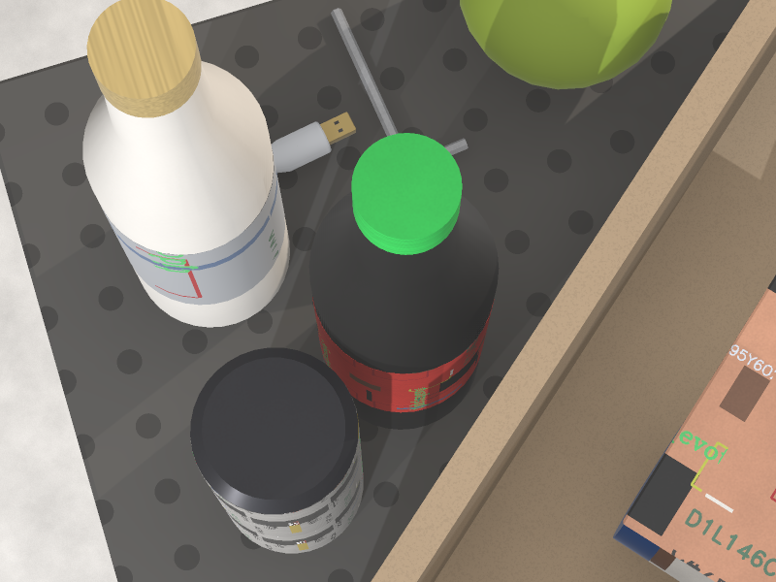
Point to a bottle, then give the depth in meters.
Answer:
(183, 168), 0.603 meters

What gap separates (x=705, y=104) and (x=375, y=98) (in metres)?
0.20

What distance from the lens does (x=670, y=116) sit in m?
0.79

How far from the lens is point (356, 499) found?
71.5 cm

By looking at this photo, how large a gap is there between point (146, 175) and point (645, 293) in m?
0.24

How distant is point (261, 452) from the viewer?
62.1 cm

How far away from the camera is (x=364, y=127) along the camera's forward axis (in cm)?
78.5

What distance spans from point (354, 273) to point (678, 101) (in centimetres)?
23.9

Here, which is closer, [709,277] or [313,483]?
[313,483]

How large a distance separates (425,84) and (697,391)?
0.16 m

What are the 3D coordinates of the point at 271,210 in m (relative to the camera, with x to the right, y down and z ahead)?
(-0.040, -0.027, 0.676)

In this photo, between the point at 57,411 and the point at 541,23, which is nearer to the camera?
the point at 541,23

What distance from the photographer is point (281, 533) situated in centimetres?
67.4

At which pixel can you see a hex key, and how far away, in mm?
(371, 82), 785 mm

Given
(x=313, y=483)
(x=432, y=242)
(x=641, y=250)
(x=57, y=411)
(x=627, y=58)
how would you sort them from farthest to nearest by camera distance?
(x=57, y=411), (x=627, y=58), (x=641, y=250), (x=313, y=483), (x=432, y=242)

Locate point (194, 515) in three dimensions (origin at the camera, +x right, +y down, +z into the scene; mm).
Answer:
(-73, 85, 751)

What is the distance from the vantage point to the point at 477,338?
652mm

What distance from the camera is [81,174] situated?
0.78 m

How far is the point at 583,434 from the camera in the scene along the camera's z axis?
2.477ft
